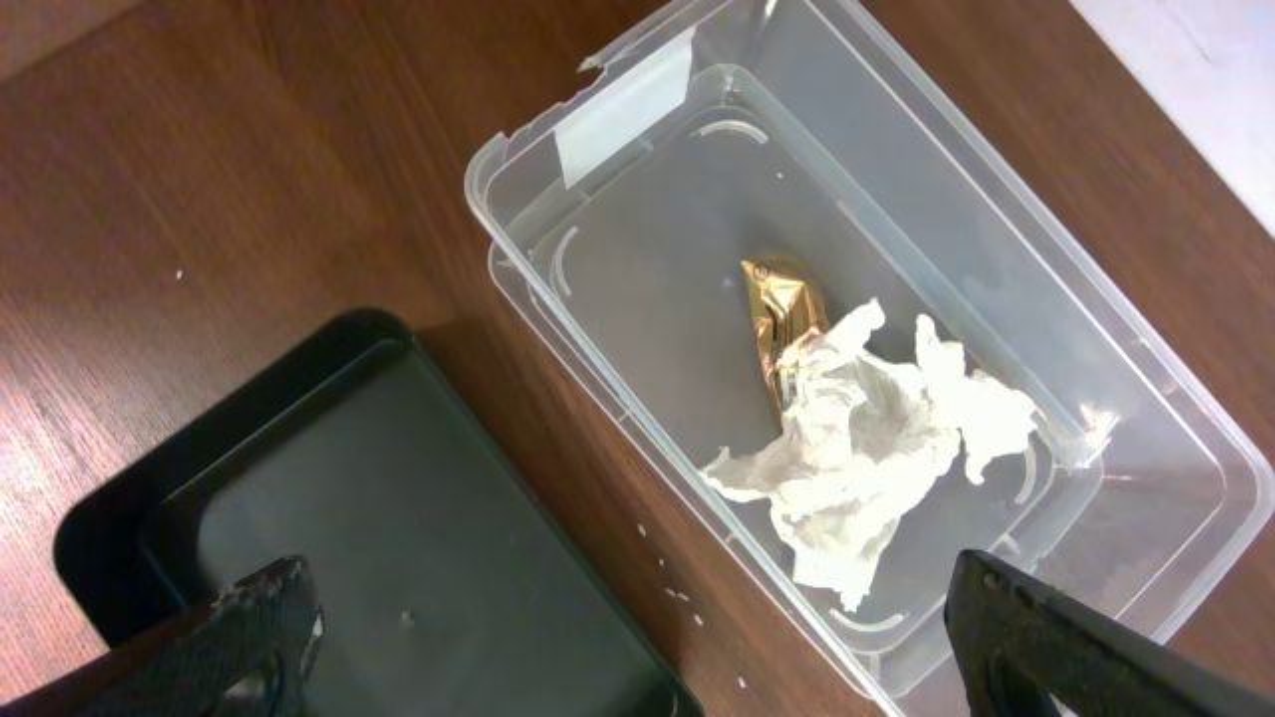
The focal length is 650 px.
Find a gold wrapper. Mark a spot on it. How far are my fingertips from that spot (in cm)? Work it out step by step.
Where the fingertips would meet: at (633, 589), depth ≈ 9.5 cm
Gold wrapper: at (785, 301), depth ≈ 33.3 cm
Ahead = object depth − fingertip depth = 33.3 − 9.5 = 23.8 cm
Right of the fingertips ≈ 7.6 cm
Down from the fingertips ≈ -6.4 cm
Straight-line distance = √(ahead² + right² + down²) = √(23.8² + 7.6² + (-6.4)²) = 25.8 cm
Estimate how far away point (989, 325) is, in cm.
36.0
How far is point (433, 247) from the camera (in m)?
0.357
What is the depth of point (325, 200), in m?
0.357
